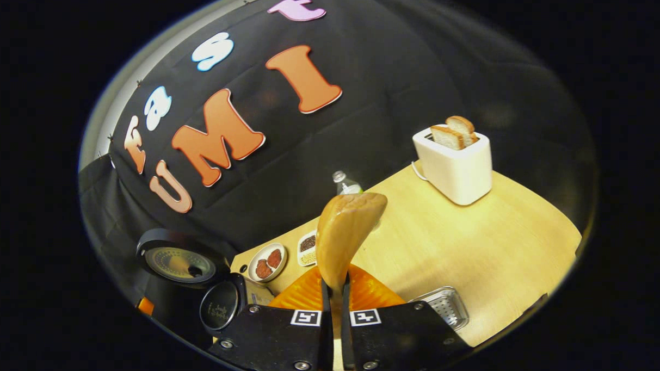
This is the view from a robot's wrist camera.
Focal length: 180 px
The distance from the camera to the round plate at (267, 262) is 22.5 inches.
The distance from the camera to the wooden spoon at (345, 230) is 3.4 inches.
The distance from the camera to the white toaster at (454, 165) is 11.3 inches.
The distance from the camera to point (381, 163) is 26.0 inches.
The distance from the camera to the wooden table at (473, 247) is 9.3 inches.
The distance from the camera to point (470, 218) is 11.6 inches.
